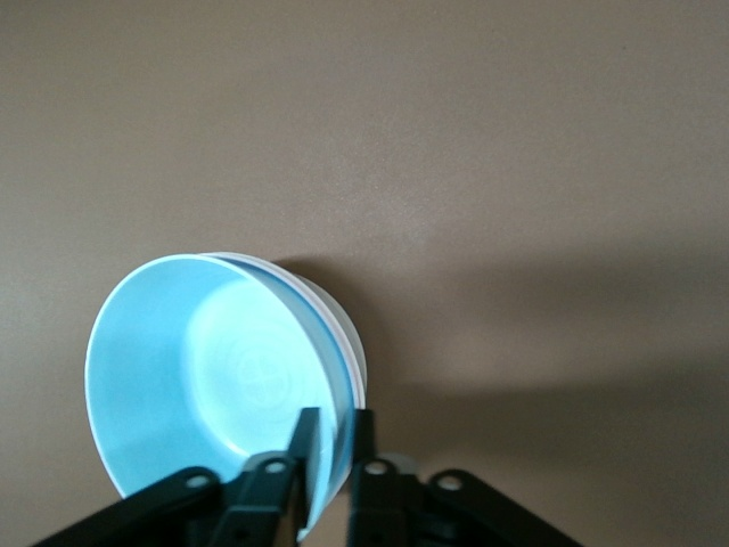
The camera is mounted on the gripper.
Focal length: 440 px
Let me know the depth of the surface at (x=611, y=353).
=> Roughly 18.2 centimeters from the viewpoint.
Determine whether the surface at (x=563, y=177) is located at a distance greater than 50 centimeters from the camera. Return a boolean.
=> false
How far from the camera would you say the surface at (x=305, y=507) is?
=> Depth: 12.8 centimeters.
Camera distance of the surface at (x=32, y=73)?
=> Roughly 26.0 centimeters from the viewpoint.
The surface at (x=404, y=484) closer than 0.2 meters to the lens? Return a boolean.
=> true
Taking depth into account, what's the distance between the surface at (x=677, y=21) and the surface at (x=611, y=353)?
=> Roughly 13.3 centimeters.
